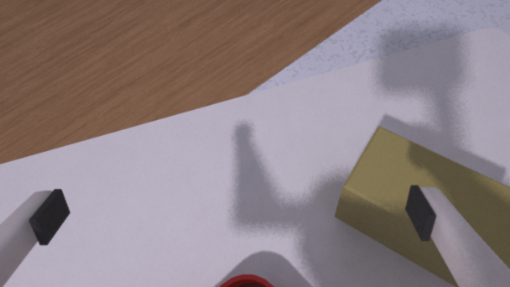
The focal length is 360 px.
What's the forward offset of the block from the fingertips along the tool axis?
approximately 2.3 inches
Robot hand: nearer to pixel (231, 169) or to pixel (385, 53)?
pixel (231, 169)
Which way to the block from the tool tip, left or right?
right
